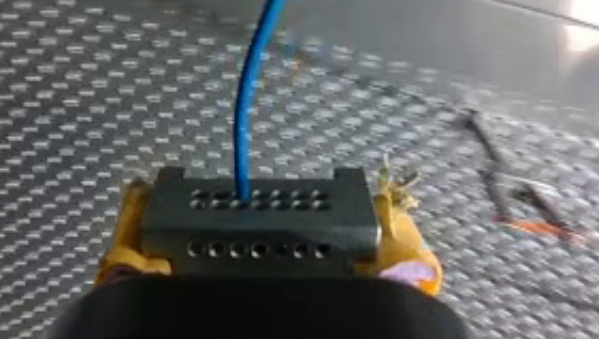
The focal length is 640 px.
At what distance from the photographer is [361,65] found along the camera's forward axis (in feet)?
1.52

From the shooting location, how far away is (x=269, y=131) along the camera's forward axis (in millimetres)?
487

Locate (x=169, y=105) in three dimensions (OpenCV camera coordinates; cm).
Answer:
(-10.0, -4.9, 48.7)

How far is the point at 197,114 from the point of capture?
19.17 inches

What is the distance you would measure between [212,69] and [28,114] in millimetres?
157

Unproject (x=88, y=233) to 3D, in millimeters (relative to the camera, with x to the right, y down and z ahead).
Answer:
(-179, 54, 535)

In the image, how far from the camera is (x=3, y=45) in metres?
0.48

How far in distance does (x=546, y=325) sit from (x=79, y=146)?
0.40 metres

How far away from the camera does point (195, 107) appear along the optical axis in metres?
0.48

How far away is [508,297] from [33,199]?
15.59 inches

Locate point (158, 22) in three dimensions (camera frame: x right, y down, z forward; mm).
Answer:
(-103, -107, 465)

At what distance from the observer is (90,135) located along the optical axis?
1.653 feet

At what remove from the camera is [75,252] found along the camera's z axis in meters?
0.54

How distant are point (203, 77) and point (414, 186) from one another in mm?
179

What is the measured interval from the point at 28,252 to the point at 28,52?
7.01 inches

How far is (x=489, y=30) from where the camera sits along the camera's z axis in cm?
44.6

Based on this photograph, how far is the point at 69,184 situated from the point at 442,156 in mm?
299

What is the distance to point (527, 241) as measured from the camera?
497mm
